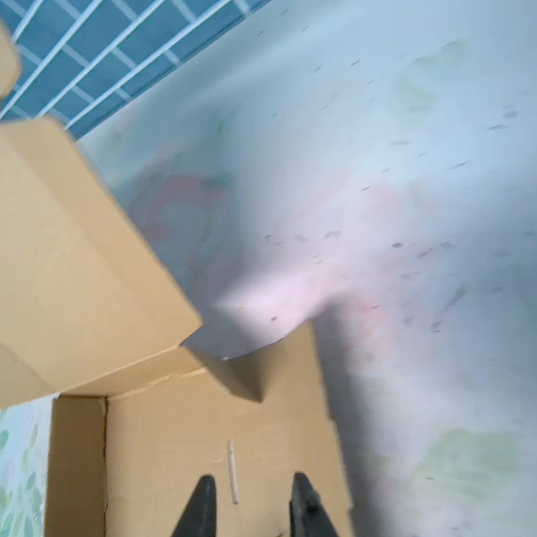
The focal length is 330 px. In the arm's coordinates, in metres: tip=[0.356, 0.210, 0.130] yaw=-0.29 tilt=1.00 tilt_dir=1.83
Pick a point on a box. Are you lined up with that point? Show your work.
Box: pixel (67, 315)
Spot straight below the gripper: (378, 459)
Gap right in the picture ≈ -0.165 m
Gap up in the picture ≈ 0.084 m
Picture right, in the arm's axes = (cos(yaw), sin(yaw)) = (cos(-0.29), sin(-0.29)) = (0.958, -0.286)
Picture up, in the arm's axes = (-sin(yaw), cos(yaw)) = (0.286, 0.958)
Move = gap right × picture right + gap up × picture up = -0.165 × (0.958, -0.286) + 0.084 × (0.286, 0.958) = (-0.134, 0.128) m
Goal = tip + move = (0.356, 0.210) + (-0.134, 0.128) = (0.222, 0.338) m
Distance to move = √((-0.134)² + 0.128²) = 0.185 m
Lined up (within 0.02 m)? 0.185 ≥ 0.02, so no
